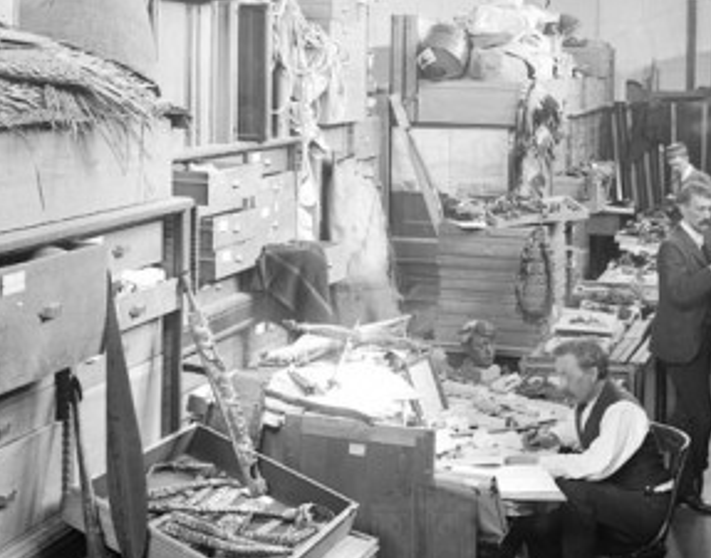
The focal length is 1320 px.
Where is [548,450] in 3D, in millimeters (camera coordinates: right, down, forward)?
(932, 819, 6409)

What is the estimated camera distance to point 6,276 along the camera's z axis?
378 cm

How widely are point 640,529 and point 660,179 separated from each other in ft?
33.3

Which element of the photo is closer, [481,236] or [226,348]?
[226,348]

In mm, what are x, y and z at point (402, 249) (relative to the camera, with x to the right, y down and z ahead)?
(358, -229, 10006)

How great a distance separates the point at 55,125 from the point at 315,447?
169 cm

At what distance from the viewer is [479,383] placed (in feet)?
25.9

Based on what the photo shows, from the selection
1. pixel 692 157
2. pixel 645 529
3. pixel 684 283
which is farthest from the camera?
pixel 692 157

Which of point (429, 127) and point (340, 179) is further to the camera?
point (429, 127)

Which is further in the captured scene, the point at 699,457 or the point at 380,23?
the point at 380,23

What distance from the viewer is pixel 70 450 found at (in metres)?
4.52

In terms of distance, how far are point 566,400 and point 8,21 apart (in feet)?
11.7

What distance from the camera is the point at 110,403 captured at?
4.23m

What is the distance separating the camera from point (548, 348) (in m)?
7.73

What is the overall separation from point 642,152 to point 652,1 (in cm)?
269

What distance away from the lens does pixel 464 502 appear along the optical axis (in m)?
5.10

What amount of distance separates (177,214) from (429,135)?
6022 millimetres

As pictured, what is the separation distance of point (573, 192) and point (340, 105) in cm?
399

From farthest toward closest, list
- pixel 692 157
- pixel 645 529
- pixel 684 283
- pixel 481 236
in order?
pixel 692 157
pixel 481 236
pixel 684 283
pixel 645 529

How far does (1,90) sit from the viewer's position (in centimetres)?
399

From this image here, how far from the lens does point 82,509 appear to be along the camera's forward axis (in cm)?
438

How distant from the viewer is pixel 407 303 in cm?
999

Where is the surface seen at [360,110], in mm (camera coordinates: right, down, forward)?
(37, -1198, 9347)
